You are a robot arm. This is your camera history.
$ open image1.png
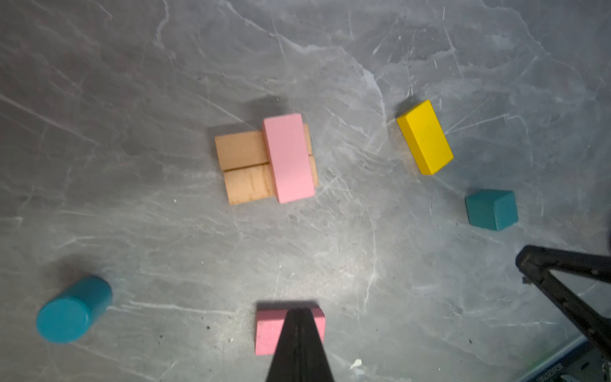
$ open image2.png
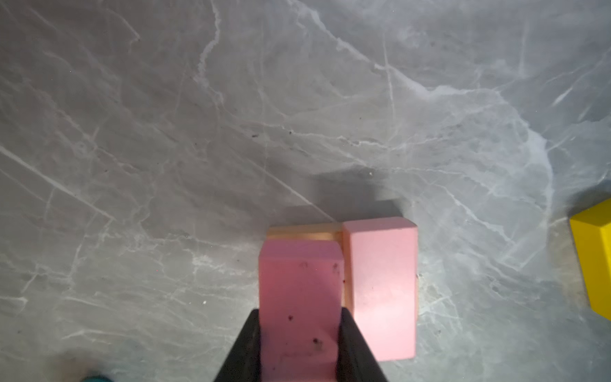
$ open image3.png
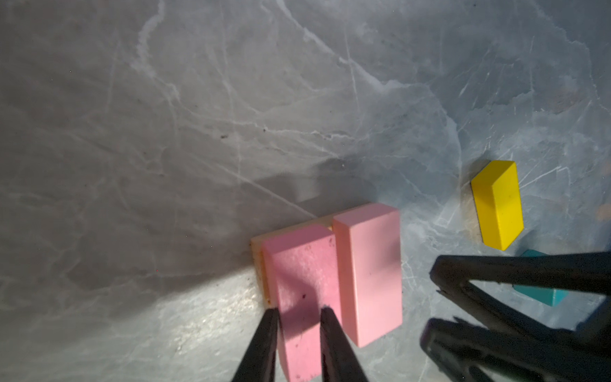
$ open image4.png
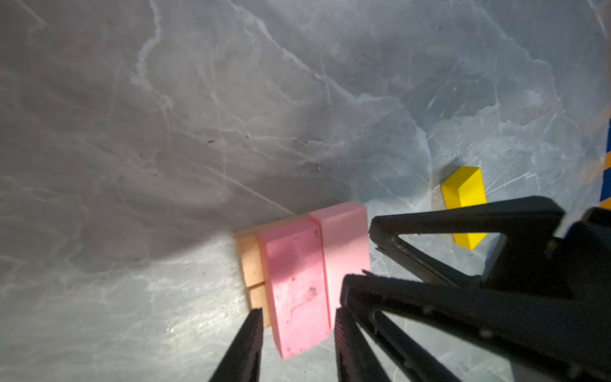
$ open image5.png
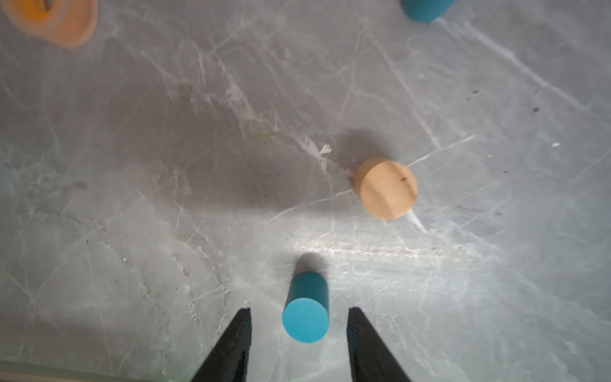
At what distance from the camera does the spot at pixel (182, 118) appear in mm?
160 millimetres
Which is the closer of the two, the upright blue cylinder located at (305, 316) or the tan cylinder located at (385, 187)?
the tan cylinder
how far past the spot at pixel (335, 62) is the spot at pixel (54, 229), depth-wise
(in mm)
44 millimetres
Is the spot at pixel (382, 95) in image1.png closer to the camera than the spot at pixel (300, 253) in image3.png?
nope
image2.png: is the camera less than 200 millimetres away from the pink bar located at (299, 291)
yep
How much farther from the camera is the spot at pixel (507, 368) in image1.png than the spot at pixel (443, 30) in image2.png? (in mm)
180 millimetres
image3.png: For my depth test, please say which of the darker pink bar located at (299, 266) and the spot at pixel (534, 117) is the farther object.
the spot at pixel (534, 117)
